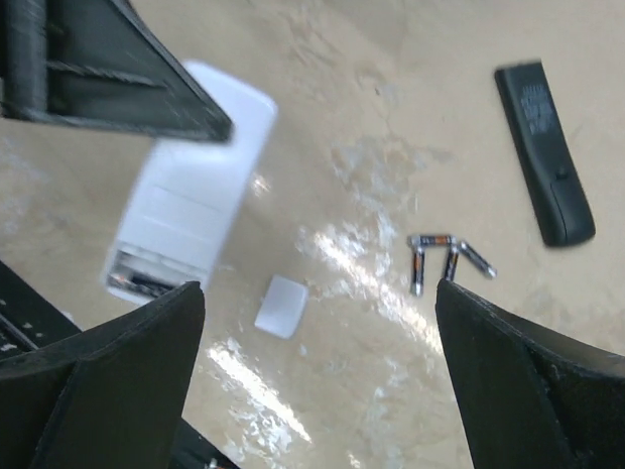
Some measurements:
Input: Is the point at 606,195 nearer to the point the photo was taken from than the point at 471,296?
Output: no
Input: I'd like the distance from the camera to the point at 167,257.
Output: 211 millimeters or so.
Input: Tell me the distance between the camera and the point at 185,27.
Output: Approximately 377 millimeters.
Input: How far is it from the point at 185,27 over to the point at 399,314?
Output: My estimate is 332 millimeters.
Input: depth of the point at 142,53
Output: Estimated at 179 millimeters.
